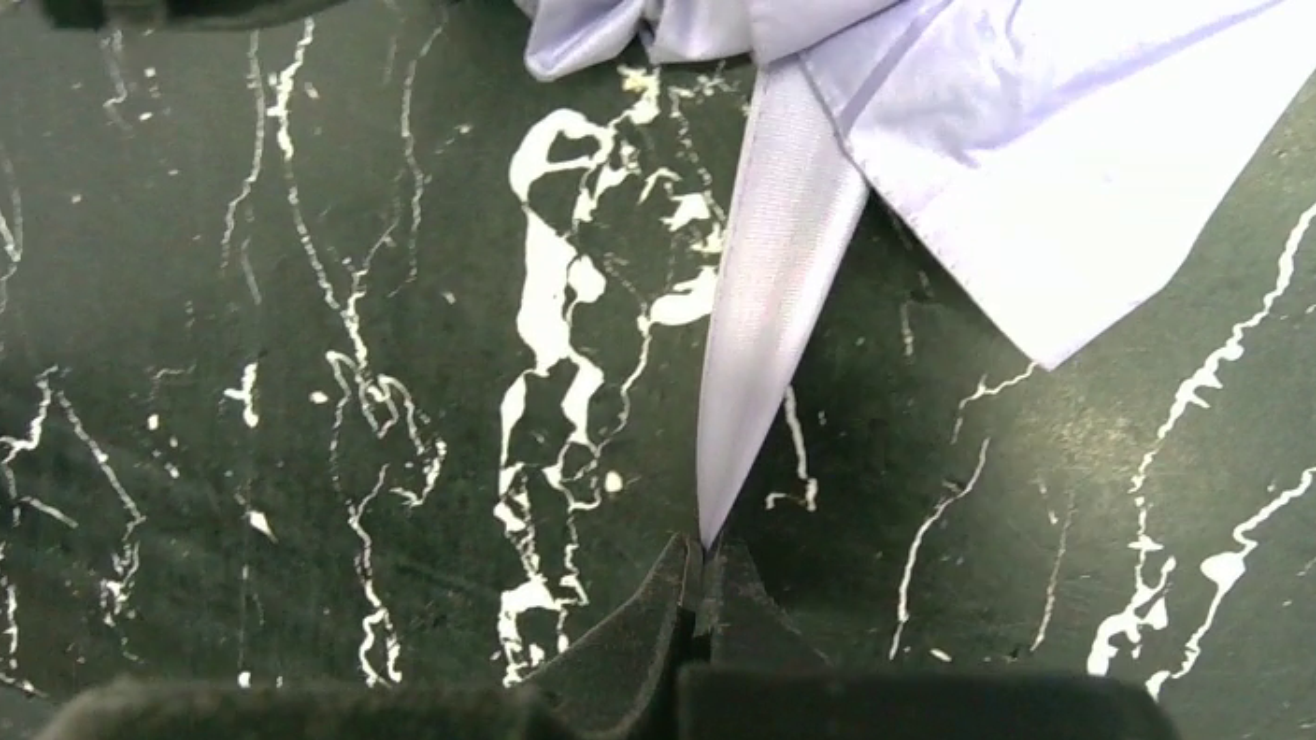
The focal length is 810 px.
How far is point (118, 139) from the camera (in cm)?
17.1
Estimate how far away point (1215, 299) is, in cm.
13.7
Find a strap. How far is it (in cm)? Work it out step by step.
Position in the image: (797, 200)
Edges: (737, 493), (818, 102)
Size in pixels = sqrt((818 - 737)**2 + (493 - 102)**2) = 399 px
Actual size ~ 7.4 cm
Distance from the camera = focal length * actual size / size in pixels = 810 * 7.4 / 399 = 15.0 cm
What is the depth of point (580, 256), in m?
0.159
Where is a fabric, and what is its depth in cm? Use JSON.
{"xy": [1051, 126], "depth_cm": 12.9}
